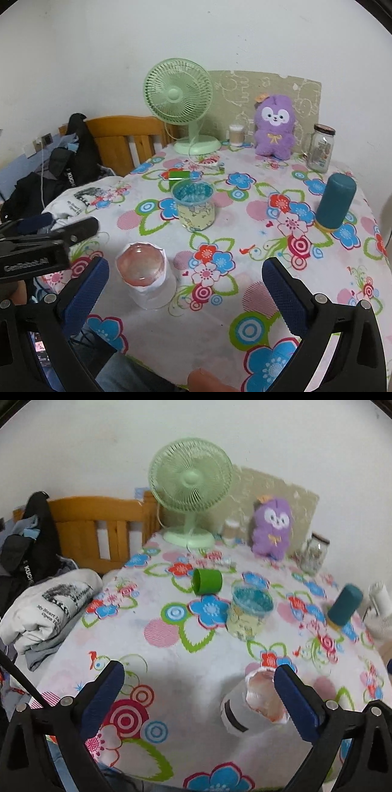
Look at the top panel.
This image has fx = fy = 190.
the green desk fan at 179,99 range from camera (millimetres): 481
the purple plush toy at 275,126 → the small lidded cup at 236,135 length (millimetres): 162
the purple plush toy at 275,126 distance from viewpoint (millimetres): 521
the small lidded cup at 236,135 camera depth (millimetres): 646
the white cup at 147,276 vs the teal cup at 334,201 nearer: white cup
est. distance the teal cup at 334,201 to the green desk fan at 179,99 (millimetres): 460
